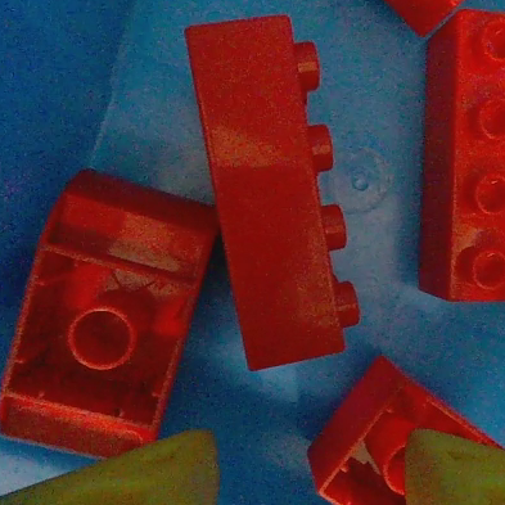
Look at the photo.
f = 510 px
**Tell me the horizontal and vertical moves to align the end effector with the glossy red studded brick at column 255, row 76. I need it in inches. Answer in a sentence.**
That's 0.4in left and 2.5in up.

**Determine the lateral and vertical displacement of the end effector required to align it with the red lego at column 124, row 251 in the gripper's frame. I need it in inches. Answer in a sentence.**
The gripper should go 1.5in left and 1.2in up.

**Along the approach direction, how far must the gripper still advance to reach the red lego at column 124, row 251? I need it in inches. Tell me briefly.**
1.0in ahead.

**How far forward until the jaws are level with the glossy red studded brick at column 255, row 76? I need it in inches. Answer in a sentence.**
The glossy red studded brick at column 255, row 76 is 1.2in ahead.

